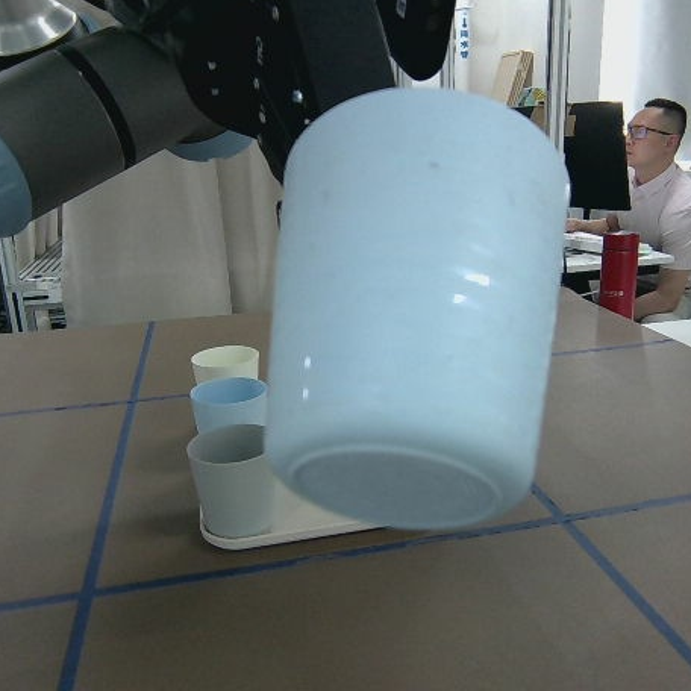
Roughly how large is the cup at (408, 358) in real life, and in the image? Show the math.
Physical size ≈ 12.3 cm
Edges: (392, 525), (436, 90)
Apparent size = √((436 − 392)² + (525 − 90)²) = 437 px
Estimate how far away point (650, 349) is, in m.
1.04
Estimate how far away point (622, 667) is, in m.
0.45
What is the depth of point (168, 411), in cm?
88.8
